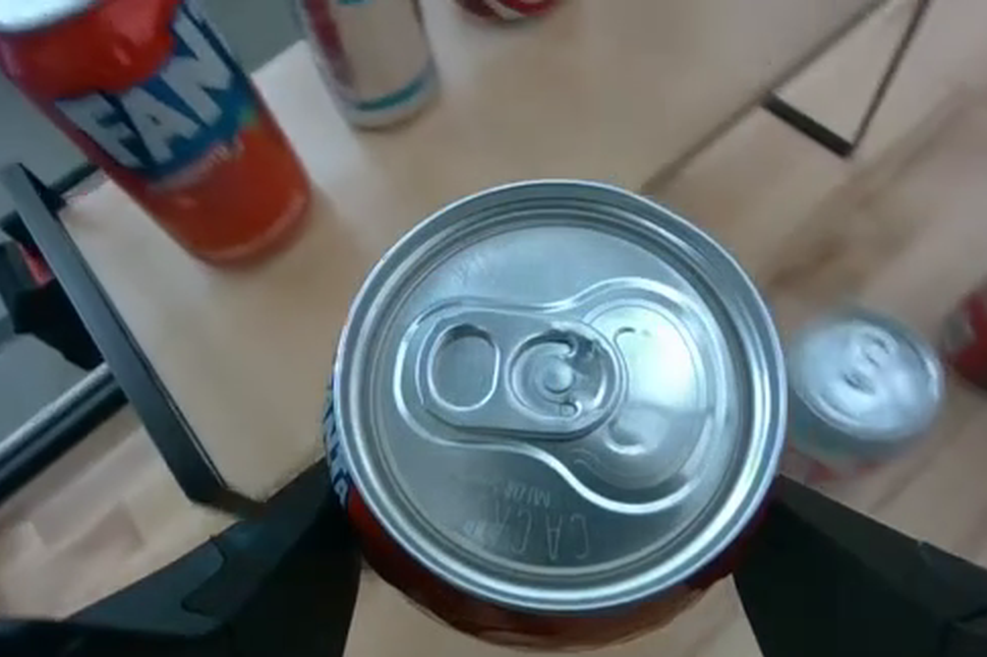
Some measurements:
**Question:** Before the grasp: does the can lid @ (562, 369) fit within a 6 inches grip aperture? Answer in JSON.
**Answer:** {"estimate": true}

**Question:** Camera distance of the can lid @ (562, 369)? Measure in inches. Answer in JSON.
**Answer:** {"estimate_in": 3}

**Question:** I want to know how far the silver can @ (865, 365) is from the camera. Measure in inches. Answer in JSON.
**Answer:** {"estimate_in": 10}

